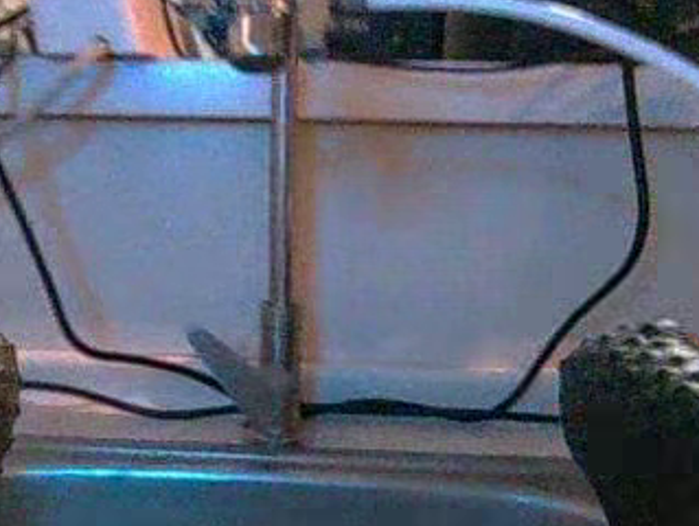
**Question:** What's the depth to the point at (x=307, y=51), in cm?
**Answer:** 32.4 centimetres

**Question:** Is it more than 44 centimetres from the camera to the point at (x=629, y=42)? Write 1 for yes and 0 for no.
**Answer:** 0

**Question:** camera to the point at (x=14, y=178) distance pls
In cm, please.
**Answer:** 53.3 centimetres

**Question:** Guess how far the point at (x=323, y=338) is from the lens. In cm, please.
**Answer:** 57.4 centimetres

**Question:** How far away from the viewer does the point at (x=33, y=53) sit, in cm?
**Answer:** 52.1 centimetres

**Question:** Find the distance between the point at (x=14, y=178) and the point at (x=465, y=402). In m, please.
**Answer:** 0.318 metres

